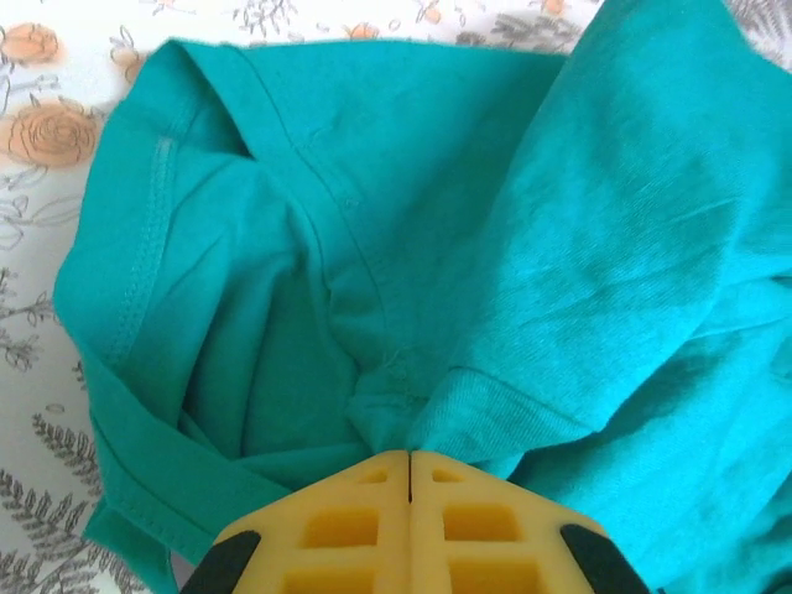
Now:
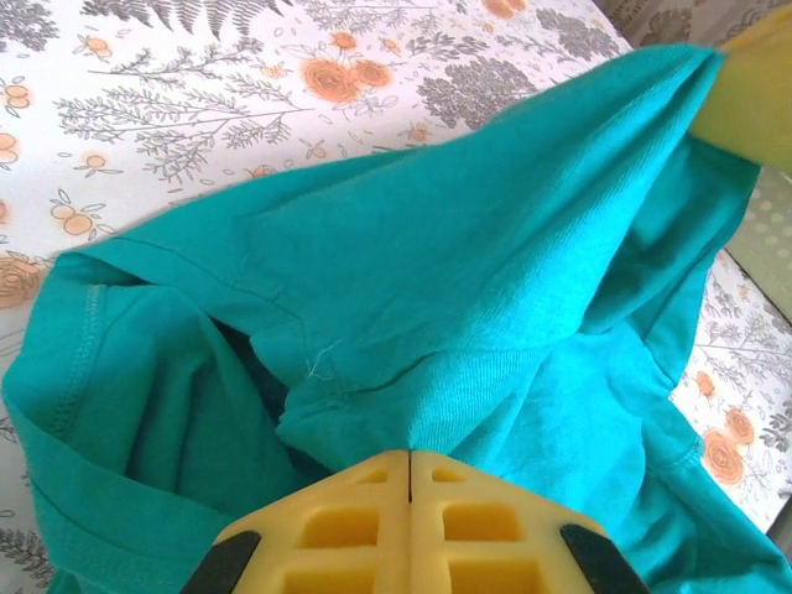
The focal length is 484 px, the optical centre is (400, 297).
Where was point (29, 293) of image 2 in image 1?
[84, 152]
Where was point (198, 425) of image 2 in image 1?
[274, 337]
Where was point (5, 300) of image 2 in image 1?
[56, 157]
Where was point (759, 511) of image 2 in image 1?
out of view
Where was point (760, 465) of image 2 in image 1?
out of view
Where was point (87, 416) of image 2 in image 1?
[142, 311]
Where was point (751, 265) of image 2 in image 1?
out of view
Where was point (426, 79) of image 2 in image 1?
out of view
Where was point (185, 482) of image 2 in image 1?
[255, 404]
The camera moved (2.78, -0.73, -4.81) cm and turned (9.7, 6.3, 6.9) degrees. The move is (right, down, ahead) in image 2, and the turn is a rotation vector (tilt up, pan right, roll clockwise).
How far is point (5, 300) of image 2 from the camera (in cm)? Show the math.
In image 1: (56, 157)
Lens distortion: small
Corrected for the turn = (56, 157) rotated by (-9.7, -6.3, -6.9) degrees = (-30, 281)
Parallax in x = -30 - 5 = -35 px
Pixels from centre = -30 - 400 = -430 px
Depth = (focal length * move right - pixels from centre * move ahead) / parallax = (484 * 2.78 - (-430) * (-4.81)) / (-35) = (1345.52 - 2068.3) / (-35) = -722.78 / (-35) = 20.7 cm
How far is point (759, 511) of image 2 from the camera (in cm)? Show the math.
In image 1: out of view, so can't triangulate
Estimated depth: about 33.2 cm
